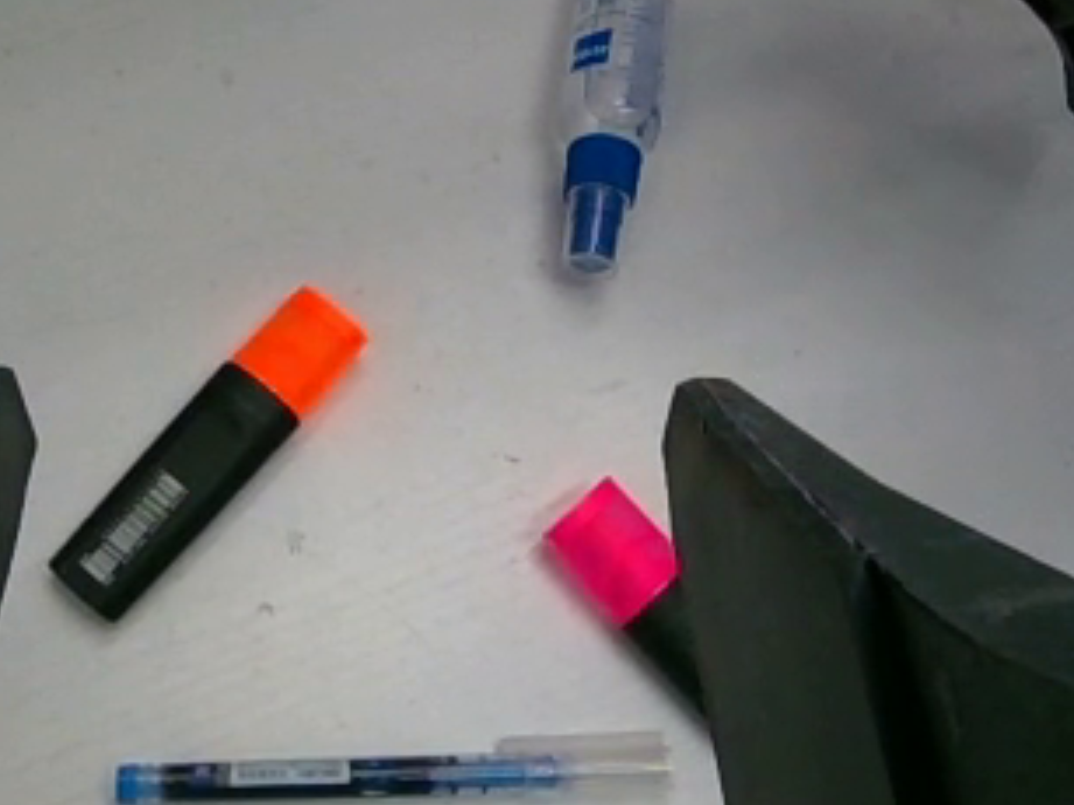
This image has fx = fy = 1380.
Prompt: Ignoring horizontal offset, is the pink highlighter located at x=620, y=561 down or up from the orange highlighter located at x=250, y=411 in the frame?
Response: down

Prompt: Considering only width, is the orange highlighter located at x=250, y=411 narrow enough to pass between fingers opened to 0.045 meters?
Response: yep

Prompt: If someone slid the orange highlighter located at x=250, y=411 over to the blue-capped bottle located at x=613, y=71, would it travel up or down in the frame?
Response: up

Prompt: Which way across the photo must the blue-capped bottle located at x=613, y=71 be dragged so that it reaches the orange highlighter located at x=250, y=411? Answer right or left.
Response: left

